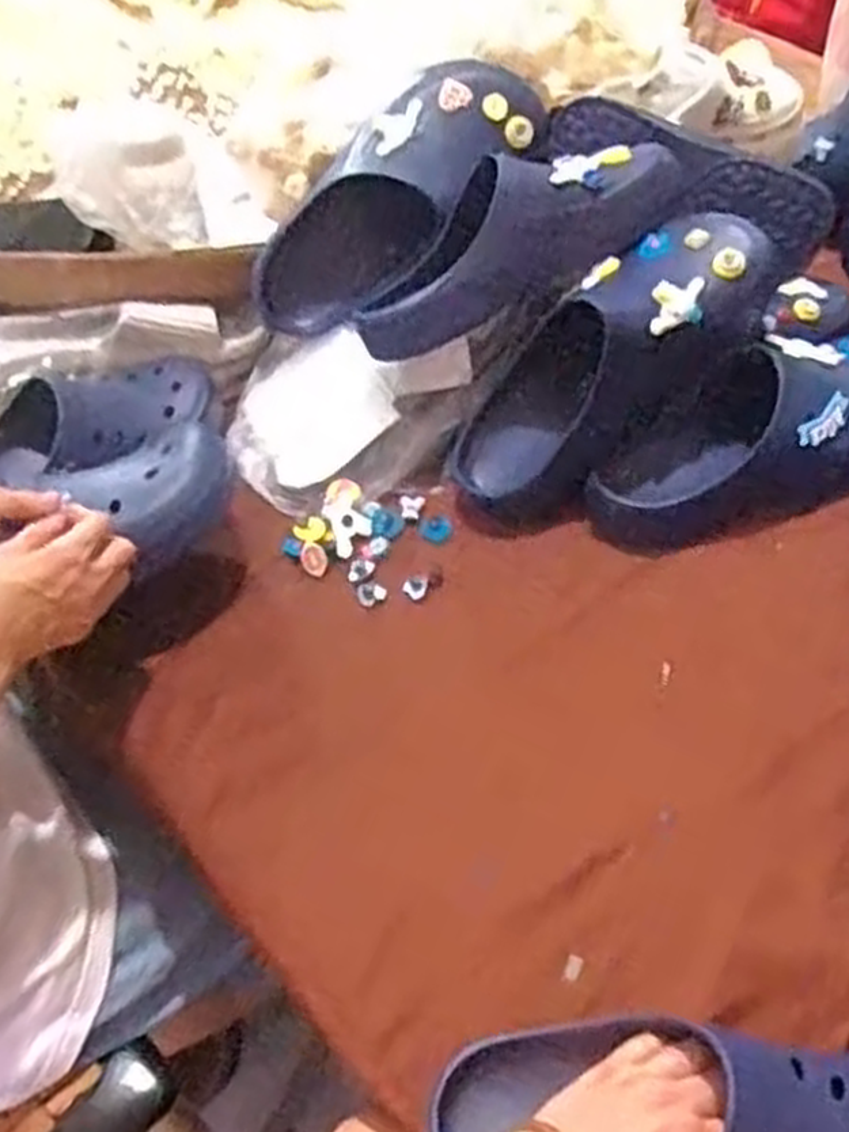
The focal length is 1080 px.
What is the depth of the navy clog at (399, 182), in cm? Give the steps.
Opposite edges: (514, 72), (268, 327)
True size ≈ 30.4 cm
Size in the image = √((514 − 268)² + (327 − 72)²) = 354 px
Distance = focal length × true size / size in the image = 1080 × 30.4 / 354 = 92.7 cm
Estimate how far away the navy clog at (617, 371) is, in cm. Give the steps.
Opposite edges: (463, 498), (753, 224)
True size ≈ 32.0 cm
Size in the image = √((753 − 463)² + (498 − 224)²) = 399 px
Distance = focal length × true size / size in the image = 1080 × 32.0 / 399 = 86.6 cm
